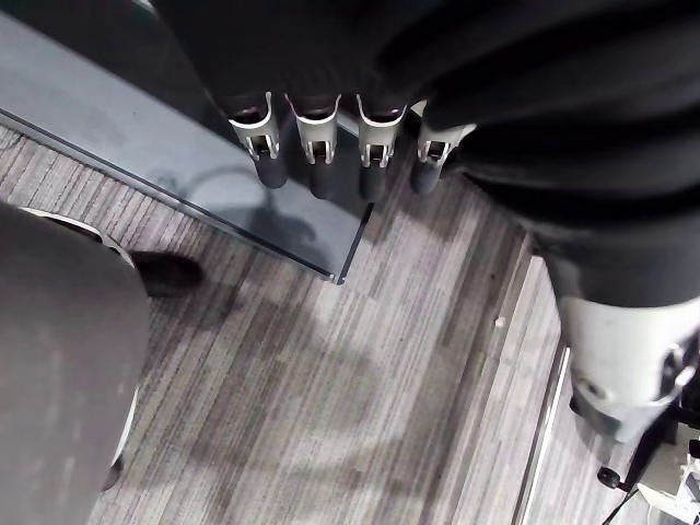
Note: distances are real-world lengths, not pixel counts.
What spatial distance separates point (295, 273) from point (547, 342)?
71.6 cm

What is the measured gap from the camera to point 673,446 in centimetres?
96.0

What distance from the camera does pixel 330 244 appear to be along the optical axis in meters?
0.502

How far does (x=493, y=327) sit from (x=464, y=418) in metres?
0.225

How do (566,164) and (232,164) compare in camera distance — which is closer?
(566,164)

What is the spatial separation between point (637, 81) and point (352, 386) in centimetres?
65.3

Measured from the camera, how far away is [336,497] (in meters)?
0.634

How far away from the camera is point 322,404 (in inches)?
24.45

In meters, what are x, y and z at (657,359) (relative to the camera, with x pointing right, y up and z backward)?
(0.077, -0.023, -0.087)

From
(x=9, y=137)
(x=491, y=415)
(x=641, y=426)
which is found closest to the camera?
(x=641, y=426)

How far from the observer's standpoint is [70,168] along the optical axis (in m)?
0.461

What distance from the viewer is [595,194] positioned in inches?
2.42

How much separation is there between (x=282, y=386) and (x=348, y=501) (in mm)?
271

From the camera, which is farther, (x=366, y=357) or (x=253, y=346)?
(x=366, y=357)

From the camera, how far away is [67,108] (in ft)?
1.184

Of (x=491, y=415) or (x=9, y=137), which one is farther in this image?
(x=491, y=415)

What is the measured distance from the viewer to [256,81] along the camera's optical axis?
7.8 cm

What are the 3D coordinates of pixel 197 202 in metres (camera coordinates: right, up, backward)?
(-0.207, 0.089, -0.423)

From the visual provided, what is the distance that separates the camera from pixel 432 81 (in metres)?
0.065

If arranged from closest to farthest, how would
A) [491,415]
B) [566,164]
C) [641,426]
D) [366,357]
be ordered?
[566,164]
[641,426]
[366,357]
[491,415]

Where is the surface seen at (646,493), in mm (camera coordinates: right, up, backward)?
(877, -678, -1009)

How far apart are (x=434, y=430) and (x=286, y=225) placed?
55.7 centimetres

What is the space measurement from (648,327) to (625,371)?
0.020 m
